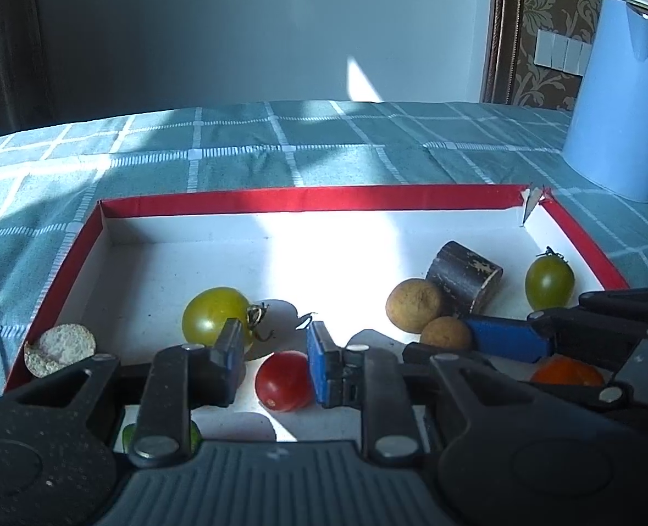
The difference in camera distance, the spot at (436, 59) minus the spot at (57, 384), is 835 millimetres.
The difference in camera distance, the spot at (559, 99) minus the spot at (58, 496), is 812 millimetres.
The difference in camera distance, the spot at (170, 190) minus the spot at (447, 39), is -561 millimetres.
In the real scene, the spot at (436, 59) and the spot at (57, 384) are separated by 1047 millimetres, point to point.
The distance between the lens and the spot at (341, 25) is 871 millimetres.
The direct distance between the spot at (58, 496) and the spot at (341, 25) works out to 1029 millimetres.
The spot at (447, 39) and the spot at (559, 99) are 328 millimetres apart.
